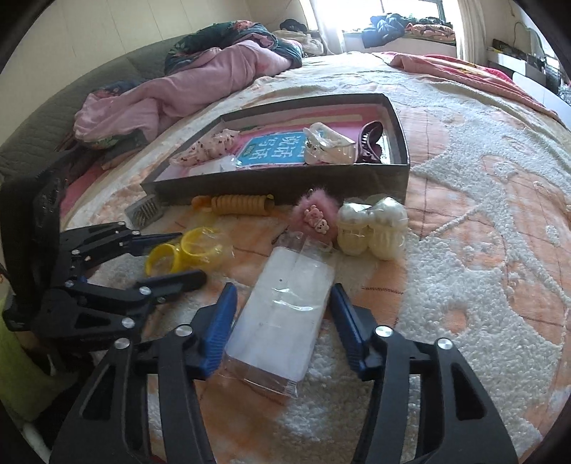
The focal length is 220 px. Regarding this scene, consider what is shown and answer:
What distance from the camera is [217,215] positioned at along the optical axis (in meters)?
0.20

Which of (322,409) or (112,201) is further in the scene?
(112,201)

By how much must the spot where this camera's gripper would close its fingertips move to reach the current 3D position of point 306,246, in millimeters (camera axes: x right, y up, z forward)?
(13, 30, 0)

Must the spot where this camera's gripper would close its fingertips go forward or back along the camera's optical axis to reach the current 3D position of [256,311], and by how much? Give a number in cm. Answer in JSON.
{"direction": "back", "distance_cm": 2.6}

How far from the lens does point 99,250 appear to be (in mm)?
136

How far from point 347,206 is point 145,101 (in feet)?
2.80

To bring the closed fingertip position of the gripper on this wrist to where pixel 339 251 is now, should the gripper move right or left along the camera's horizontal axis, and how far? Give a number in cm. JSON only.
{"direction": "right", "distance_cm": 3.6}

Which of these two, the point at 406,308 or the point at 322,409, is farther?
the point at 406,308

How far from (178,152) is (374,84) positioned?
0.47 m

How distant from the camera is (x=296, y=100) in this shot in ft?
1.03

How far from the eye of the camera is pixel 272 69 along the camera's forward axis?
804mm

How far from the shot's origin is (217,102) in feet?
2.28

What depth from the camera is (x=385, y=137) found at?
0.23m

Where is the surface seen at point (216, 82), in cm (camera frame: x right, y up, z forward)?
(-25.5, 58.0, 65.9)

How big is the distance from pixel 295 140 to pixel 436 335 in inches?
10.39

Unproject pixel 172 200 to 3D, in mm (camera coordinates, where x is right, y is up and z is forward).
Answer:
(-132, 41, 236)

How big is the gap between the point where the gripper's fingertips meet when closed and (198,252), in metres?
0.08

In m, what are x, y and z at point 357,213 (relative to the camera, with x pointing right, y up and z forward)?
(0.043, 0.012, 0.122)

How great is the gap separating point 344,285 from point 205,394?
0.11 meters

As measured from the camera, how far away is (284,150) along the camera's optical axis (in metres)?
0.26

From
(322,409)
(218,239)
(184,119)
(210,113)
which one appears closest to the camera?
(322,409)

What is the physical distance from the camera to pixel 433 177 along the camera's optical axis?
0.17m

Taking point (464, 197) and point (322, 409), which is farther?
point (464, 197)

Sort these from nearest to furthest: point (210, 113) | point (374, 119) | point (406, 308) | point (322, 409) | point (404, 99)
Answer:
point (322, 409)
point (406, 308)
point (374, 119)
point (404, 99)
point (210, 113)

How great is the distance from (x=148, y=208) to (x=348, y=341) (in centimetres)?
24.5

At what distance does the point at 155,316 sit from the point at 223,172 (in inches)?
5.20

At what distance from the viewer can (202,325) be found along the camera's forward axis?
8.3 cm
